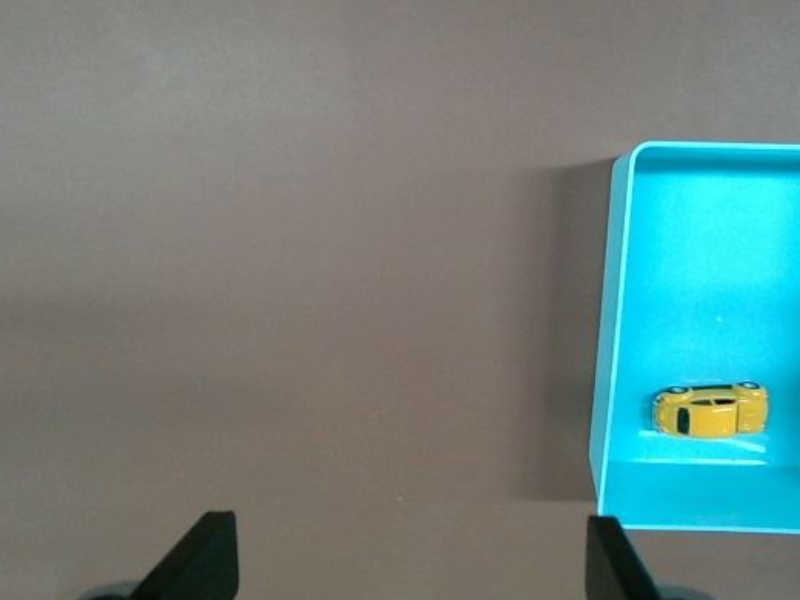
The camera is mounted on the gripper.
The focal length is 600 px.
How much is the width of the yellow beetle car?
4.9 cm.
How long is the yellow beetle car in actual size?
10.7 cm.
Between the turquoise bin at 777,266 and the yellow beetle car at 722,410, what's the distance?
14.2 cm.
